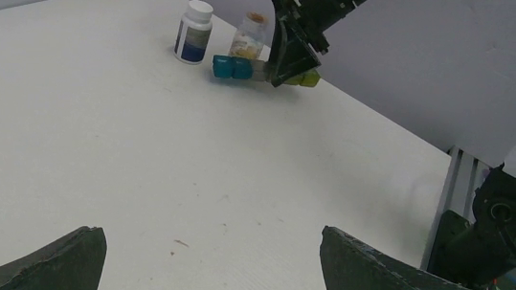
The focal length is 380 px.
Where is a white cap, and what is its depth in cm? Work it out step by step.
Pixel: (200, 11)
Endpoints: (188, 8), (212, 14)
Apparent size = √((212 - 188)² + (14 - 8)²) = 25 px
Actual size ≈ 3.7 cm
Distance = focal length · actual size / apparent size = 380 · 3.7 / 25 = 56.2 cm
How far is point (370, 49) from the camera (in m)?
0.69
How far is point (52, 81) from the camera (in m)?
0.50
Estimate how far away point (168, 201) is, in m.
0.42
